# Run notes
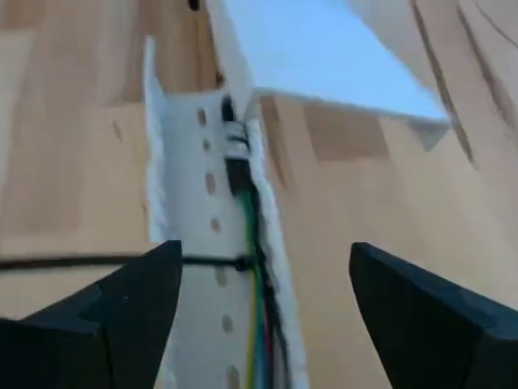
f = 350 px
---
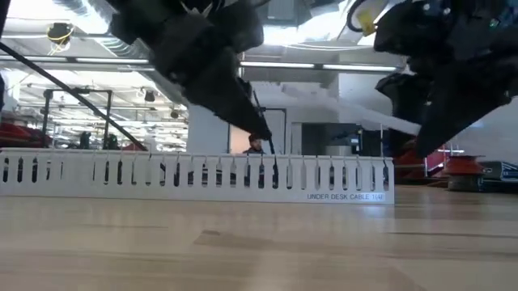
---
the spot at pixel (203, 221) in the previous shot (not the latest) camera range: 0.19 meters
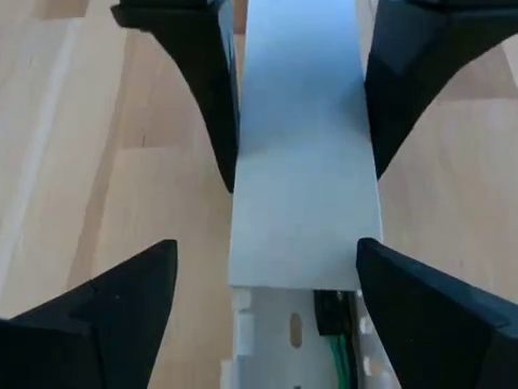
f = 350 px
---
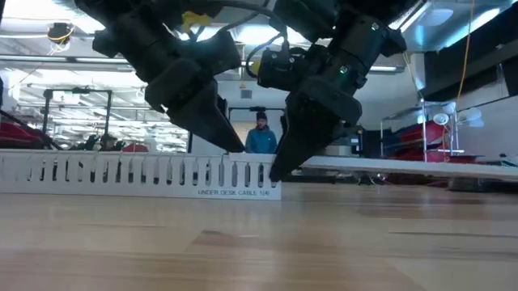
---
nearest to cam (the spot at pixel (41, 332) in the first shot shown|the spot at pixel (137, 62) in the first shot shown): The spot at pixel (41, 332) in the first shot shown
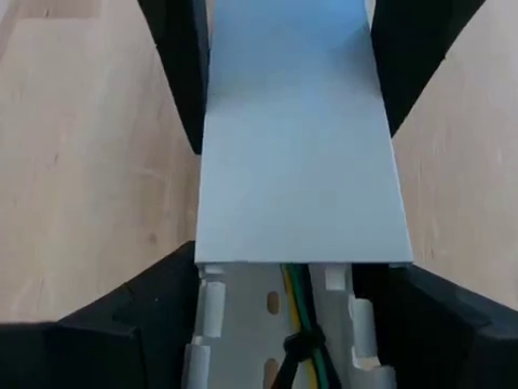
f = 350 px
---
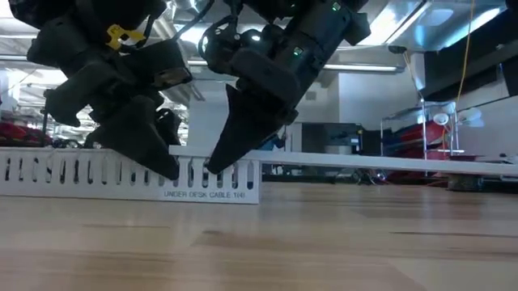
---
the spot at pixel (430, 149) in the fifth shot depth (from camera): 0.14 meters
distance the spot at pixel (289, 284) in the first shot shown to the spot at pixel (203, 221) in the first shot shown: 0.06 meters
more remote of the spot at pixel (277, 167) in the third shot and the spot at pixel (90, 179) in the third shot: The spot at pixel (90, 179) in the third shot
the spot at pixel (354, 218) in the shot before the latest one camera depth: 0.08 meters
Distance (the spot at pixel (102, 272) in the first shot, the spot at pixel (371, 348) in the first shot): 0.13 meters
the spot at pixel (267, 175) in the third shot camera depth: 0.12 meters
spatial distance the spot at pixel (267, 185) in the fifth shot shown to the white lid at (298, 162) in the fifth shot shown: 0.01 meters
